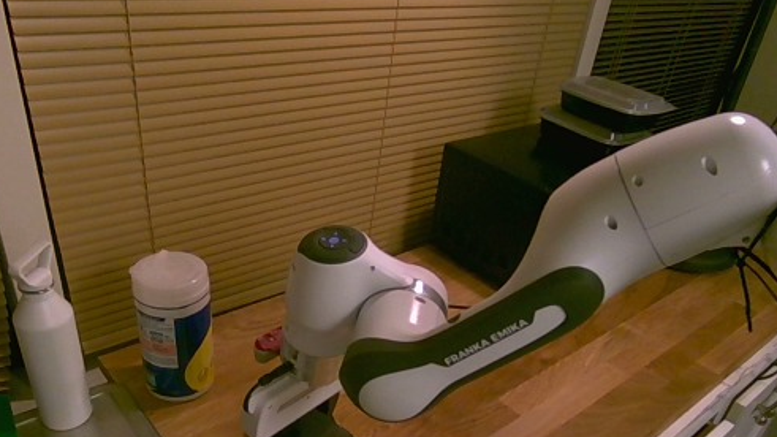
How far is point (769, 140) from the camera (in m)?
0.48
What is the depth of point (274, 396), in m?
0.71
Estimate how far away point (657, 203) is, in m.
0.50
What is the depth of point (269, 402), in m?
0.71
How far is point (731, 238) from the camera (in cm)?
52.7
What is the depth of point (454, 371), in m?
0.58
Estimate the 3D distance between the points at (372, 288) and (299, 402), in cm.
19.2
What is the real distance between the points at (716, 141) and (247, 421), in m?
0.55
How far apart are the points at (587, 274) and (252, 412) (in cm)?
40.0
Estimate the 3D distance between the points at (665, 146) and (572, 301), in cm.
14.4
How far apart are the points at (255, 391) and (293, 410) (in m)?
0.07
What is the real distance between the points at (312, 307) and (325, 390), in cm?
17.3
